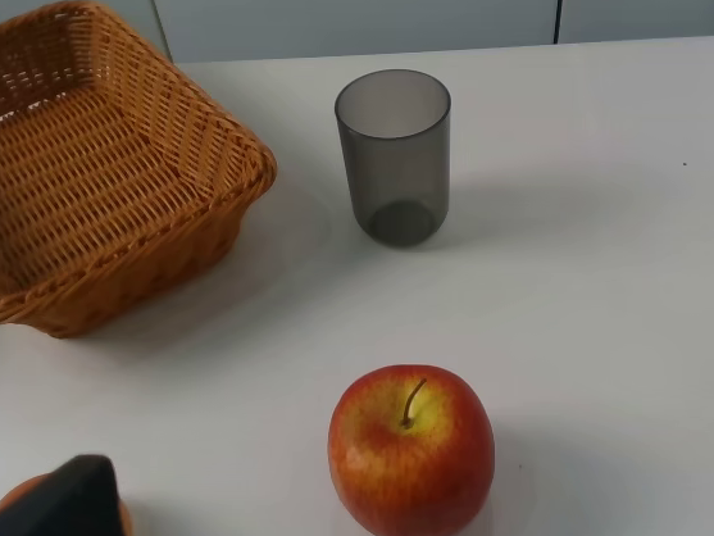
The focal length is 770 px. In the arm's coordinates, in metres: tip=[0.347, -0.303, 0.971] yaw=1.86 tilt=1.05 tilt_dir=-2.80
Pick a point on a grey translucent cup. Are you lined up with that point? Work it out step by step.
Grey translucent cup: at (394, 157)
Going straight down, the gripper lands: below the picture
Gap right in the picture ≈ -0.021 m
Gap up in the picture ≈ 0.281 m
Picture right, in the arm's axes = (cos(yaw), sin(yaw)) = (cos(1.86), sin(1.86)) = (-0.285, 0.958)
Picture up, in the arm's axes = (-sin(yaw), cos(yaw)) = (-0.958, -0.285)
Move = gap right × picture right + gap up × picture up = -0.021 × (-0.285, 0.958) + 0.281 × (-0.958, -0.285) = (-0.263, -0.100) m
Target = tip + move = (0.347, -0.303) + (-0.263, -0.100) = (0.084, -0.403) m
Distance to move = √((-0.263)² + (-0.100)²) = 0.281 m
Lined up (within 0.02 m)? 0.281 ≥ 0.02, so no
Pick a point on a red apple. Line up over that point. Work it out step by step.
Red apple: at (409, 450)
Going straight down, the gripper lands: below the picture
Gap right in the picture ≈ -0.015 m
Gap up in the picture ≈ 0.097 m
Picture right, in the arm's axes = (cos(yaw), sin(yaw)) = (cos(1.86), sin(1.86)) = (-0.285, 0.958)
Picture up, in the arm's axes = (-sin(yaw), cos(yaw)) = (-0.958, -0.285)
Move = gap right × picture right + gap up × picture up = -0.015 × (-0.285, 0.958) + 0.097 × (-0.958, -0.285) = (-0.089, -0.042) m
Target = tip + move = (0.347, -0.303) + (-0.089, -0.042) = (0.258, -0.345) m
Distance to move = √((-0.089)² + (-0.042)²) = 0.098 m
Already lined up (within 0.02 m)? 0.098 ≥ 0.02, so no
